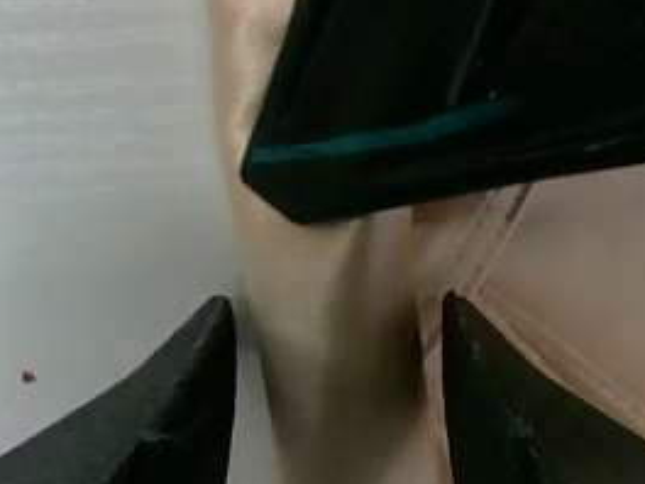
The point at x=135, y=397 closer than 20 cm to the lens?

Yep

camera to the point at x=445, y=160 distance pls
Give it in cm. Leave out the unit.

10.9

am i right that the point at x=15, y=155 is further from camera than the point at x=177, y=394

Yep

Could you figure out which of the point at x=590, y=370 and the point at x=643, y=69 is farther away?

point at x=590, y=370

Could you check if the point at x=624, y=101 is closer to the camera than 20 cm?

Yep

